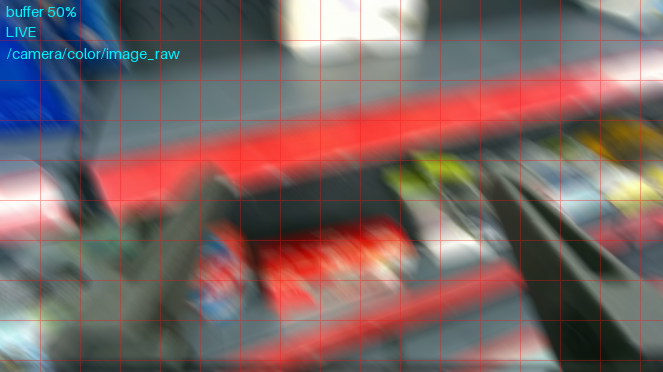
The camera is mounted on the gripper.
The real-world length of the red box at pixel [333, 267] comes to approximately 23 cm.
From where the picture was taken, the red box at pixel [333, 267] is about 52 cm away.
